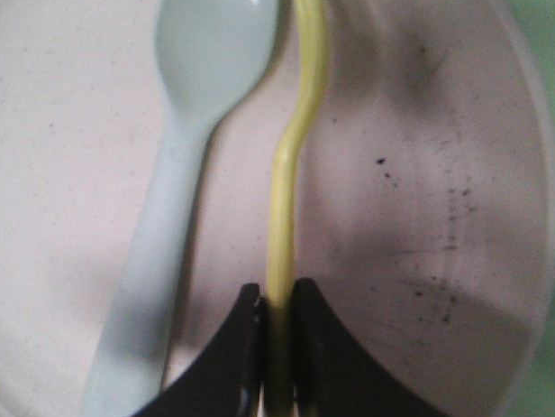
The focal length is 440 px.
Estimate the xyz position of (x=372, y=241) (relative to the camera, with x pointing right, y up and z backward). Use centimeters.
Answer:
(2.8, -1.0, -13.0)

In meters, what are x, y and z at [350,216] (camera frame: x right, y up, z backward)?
(0.021, -0.002, -0.129)

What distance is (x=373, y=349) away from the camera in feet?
0.431

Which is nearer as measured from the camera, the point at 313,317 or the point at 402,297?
the point at 313,317

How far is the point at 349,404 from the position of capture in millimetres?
65

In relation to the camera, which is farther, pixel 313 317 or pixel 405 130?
pixel 405 130

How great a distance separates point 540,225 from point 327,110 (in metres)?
0.065

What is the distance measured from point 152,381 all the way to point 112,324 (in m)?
0.020

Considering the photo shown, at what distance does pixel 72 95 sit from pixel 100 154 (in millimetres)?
18

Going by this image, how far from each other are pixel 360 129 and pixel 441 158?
0.078 ft

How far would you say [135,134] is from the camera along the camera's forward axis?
12.8 cm

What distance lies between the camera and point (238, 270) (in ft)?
0.431

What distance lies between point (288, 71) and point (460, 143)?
0.051 meters

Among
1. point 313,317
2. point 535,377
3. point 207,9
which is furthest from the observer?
point 535,377

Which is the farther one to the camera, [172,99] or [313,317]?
[172,99]

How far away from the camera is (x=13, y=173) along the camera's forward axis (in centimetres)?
13.0

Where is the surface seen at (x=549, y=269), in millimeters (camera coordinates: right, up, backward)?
(74, -16, -122)

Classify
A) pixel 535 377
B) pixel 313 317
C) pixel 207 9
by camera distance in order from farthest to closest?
pixel 535 377
pixel 207 9
pixel 313 317

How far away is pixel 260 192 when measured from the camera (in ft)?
0.421

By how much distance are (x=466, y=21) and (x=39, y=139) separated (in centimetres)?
12.2

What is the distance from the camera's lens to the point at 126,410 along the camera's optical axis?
0.129 meters

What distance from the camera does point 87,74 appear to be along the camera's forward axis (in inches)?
4.96

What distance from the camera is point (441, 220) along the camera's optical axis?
0.127m
